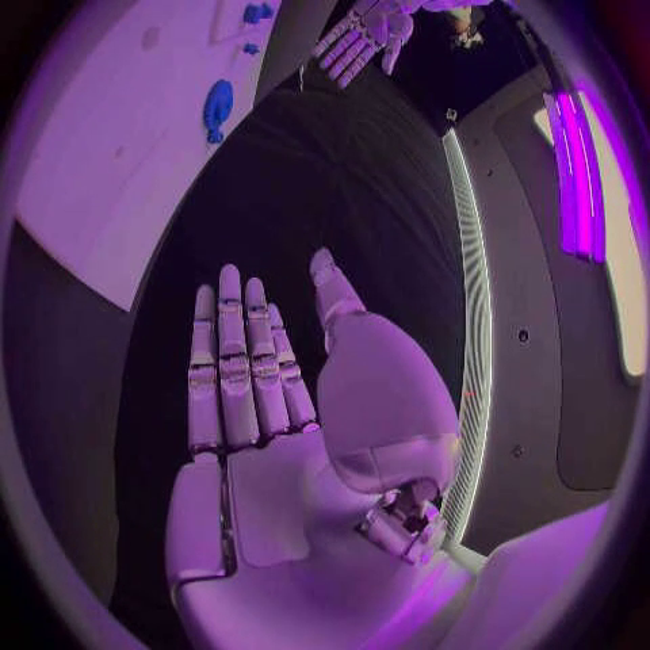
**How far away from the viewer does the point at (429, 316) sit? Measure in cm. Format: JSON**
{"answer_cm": 103.9}

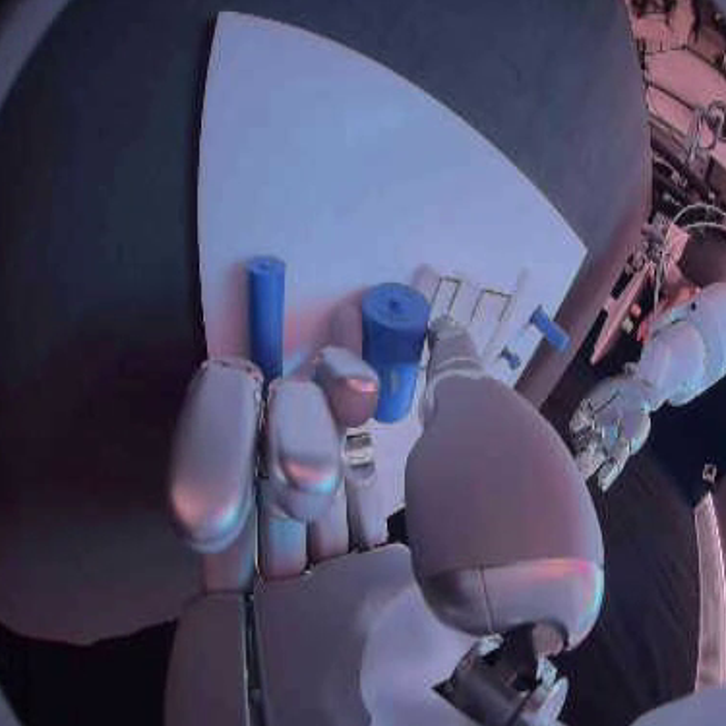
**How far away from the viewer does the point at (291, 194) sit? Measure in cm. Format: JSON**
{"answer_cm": 8.7}

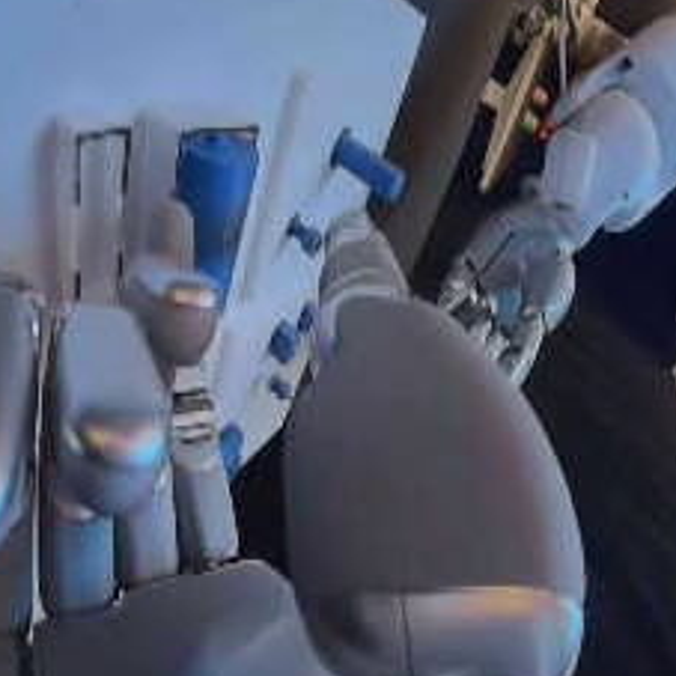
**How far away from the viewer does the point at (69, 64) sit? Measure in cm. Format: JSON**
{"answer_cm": 8.5}

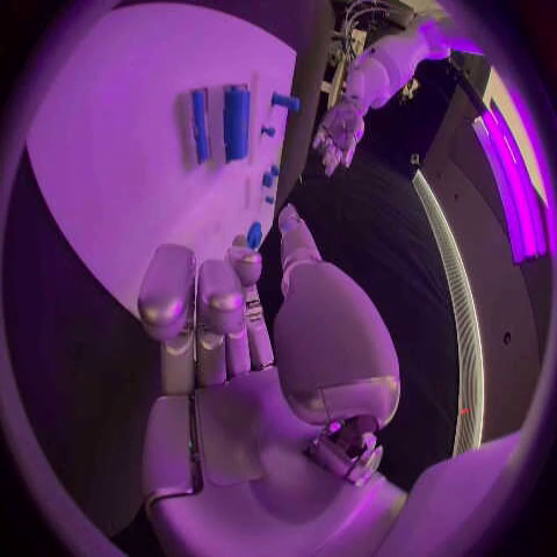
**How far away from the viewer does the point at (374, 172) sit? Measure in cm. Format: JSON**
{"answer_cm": 167.4}

